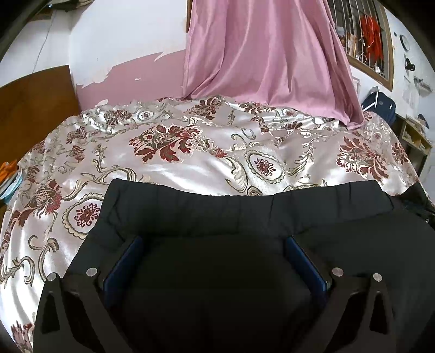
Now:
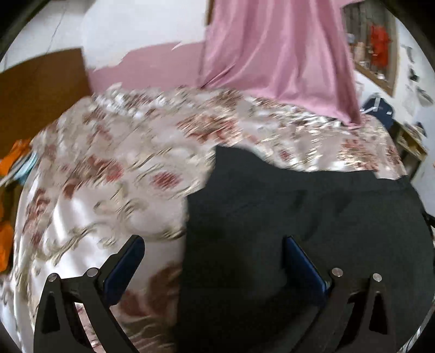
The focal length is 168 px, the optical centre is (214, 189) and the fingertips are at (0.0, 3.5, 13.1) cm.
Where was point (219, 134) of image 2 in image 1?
[171, 148]
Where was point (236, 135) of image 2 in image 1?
[190, 148]
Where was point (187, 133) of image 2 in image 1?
[137, 150]
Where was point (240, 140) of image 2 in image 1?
[193, 154]
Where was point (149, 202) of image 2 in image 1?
[63, 241]
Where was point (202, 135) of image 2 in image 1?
[150, 152]
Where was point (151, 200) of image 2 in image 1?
[65, 239]
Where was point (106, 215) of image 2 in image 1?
[34, 250]
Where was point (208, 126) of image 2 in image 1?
[162, 139]
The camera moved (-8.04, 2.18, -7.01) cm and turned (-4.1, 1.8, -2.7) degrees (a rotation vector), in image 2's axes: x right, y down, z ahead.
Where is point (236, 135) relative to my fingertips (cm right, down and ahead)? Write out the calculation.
Match in image 1: (190, 148)
Lens distortion: small
Corrected for the turn = (190, 148) rotated by (4.1, -1.8, 2.7) degrees = (186, 134)
Parallax in x = 186 - 236 = -50 px
Pixels from centre = 186 - 214 = -28 px
Depth = (focal length * move right - pixels from centre * move ahead) / parallax = (168 * (-8.04) - (-28) * (-7.01)) / (-50) = (-1350.72 - 196.28) / (-50) = -1547 / (-50) = 30.9 cm
Right of the camera: about 4.1 cm
Down from the camera: about -10.4 cm
Offset = (right, down, depth) - fingertips = (4.1, -10.4, 30.9) - (0.0, 3.5, 13.1) = (4.1, -13.9, 17.8) cm
Is that point where the fingertips would close? no
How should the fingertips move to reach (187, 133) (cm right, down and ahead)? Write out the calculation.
Match in image 1: (137, 150)
Lens distortion: too large to triangulate
Depth: about 31.4 cm
Right of the camera: about -5.4 cm
Down from the camera: about -10.9 cm
Offset = (right, down, depth) - fingertips = (-5.4, -10.9, 31.4) - (0.0, 3.5, 13.1) = (-5.4, -14.4, 18.3) cm
Is that point where the fingertips would close? no
